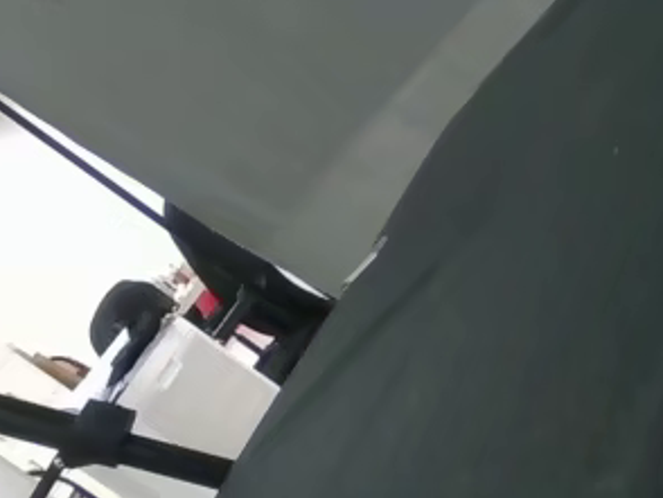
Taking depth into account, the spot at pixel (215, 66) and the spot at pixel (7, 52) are 0.4 m apart.
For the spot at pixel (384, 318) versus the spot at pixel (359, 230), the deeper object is the spot at pixel (359, 230).
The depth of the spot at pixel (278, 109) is 2.3 m.
